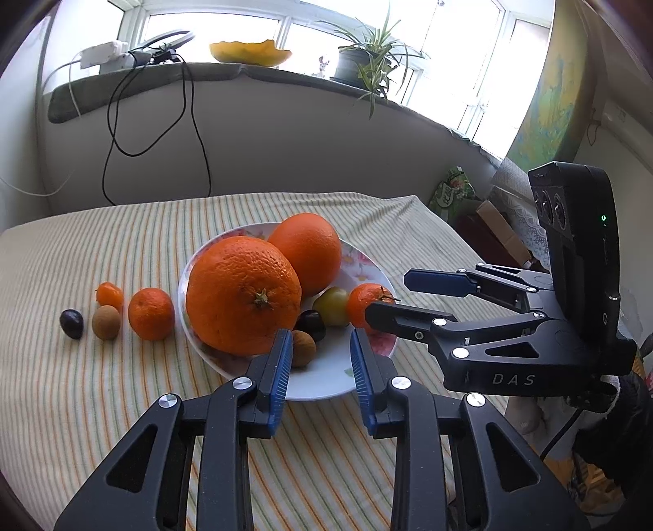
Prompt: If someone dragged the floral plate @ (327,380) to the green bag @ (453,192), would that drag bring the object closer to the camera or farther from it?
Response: farther

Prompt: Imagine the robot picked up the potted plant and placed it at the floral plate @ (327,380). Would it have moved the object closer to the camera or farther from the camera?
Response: closer

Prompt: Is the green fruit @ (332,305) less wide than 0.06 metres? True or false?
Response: true

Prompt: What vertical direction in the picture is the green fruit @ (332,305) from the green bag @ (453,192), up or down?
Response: down

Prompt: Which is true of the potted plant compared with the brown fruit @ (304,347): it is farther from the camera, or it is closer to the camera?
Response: farther

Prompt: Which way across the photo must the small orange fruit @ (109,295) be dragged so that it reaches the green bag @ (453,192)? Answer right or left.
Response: right

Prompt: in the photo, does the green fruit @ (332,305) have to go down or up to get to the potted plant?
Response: up

